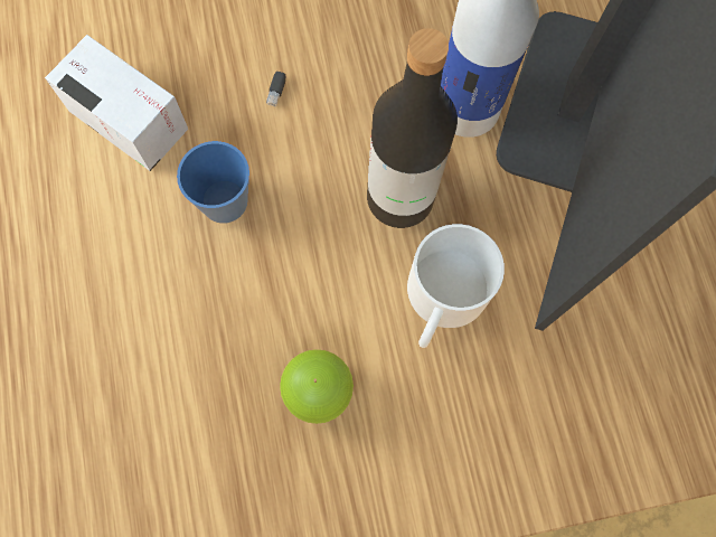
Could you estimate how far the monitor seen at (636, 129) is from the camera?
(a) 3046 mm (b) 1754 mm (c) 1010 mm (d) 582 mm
(d) 582 mm
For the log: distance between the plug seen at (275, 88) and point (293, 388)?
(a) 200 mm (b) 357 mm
(b) 357 mm
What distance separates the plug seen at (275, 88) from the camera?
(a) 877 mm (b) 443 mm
(a) 877 mm
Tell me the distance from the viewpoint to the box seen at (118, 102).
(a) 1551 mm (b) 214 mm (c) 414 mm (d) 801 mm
(d) 801 mm
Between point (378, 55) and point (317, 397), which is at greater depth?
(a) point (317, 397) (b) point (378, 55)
(b) point (378, 55)
